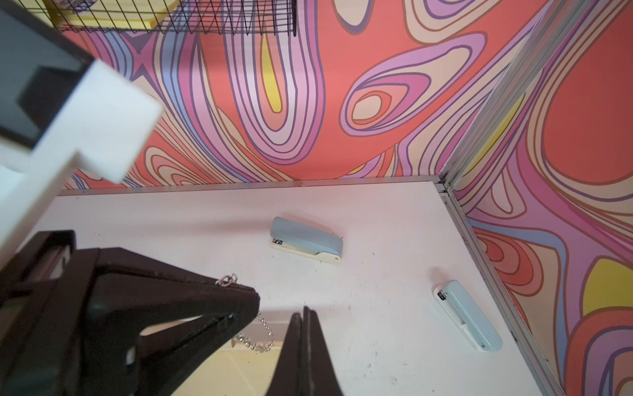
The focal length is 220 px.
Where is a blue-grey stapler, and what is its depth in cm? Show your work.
Pixel: (297, 238)
Endpoints: (270, 230), (341, 251)
Span in pixels = √((341 - 270)² + (251 - 230)²) = 74 px
True span ≈ 14.3 cm
Distance = focal length × true span / span in pixels = 220 × 14.3 / 74 = 42.5 cm
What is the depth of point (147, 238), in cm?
49.0
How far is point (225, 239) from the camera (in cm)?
48.8
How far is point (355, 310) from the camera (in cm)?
40.4
